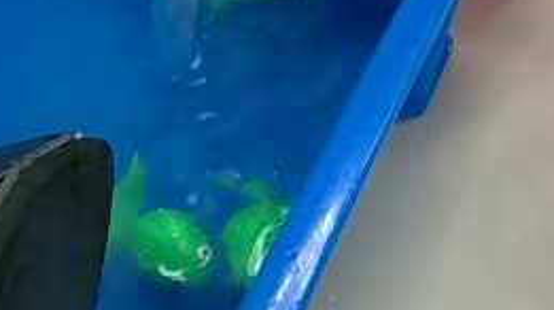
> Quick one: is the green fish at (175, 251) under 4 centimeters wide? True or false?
True.
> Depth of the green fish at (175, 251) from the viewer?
Around 8.1 inches.
